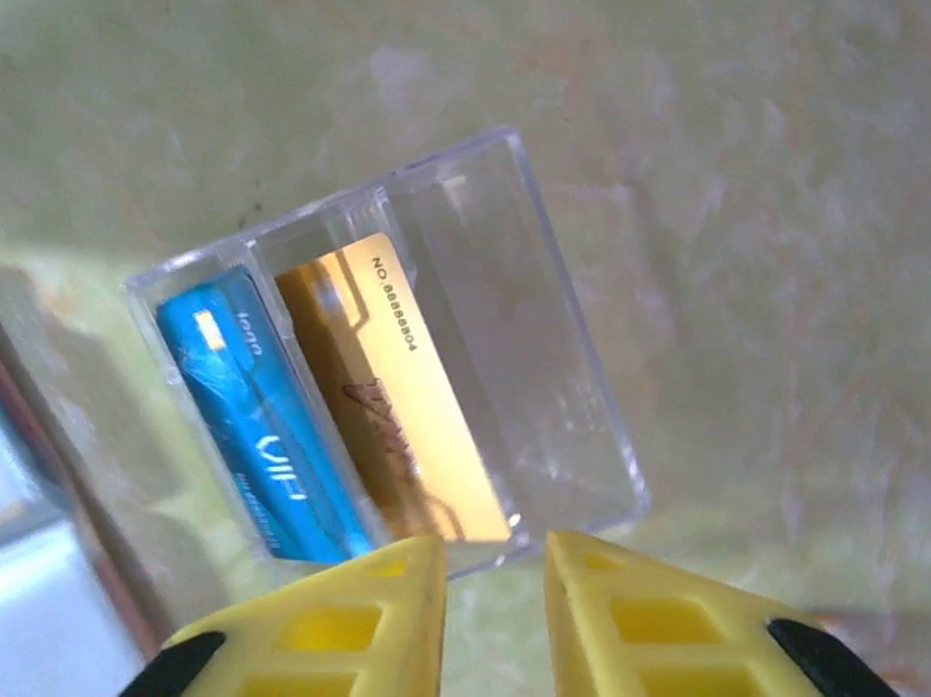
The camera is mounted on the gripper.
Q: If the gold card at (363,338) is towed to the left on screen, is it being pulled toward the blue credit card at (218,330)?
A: Yes.
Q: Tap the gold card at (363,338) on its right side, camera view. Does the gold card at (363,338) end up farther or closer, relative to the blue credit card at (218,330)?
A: Closer.
